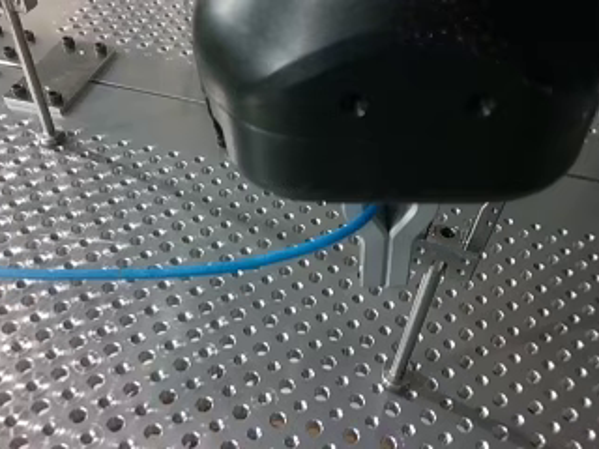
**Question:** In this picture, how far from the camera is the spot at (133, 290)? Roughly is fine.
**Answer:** 358 mm

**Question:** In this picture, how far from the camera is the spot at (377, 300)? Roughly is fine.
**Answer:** 361 mm

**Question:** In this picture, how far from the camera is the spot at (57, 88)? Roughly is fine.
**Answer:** 490 mm

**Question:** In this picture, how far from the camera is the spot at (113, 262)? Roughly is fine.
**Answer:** 371 mm

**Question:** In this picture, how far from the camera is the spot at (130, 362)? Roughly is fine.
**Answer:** 324 mm

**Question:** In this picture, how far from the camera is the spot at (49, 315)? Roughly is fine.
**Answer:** 343 mm

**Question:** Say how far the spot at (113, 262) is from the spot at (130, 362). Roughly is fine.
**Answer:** 75 mm

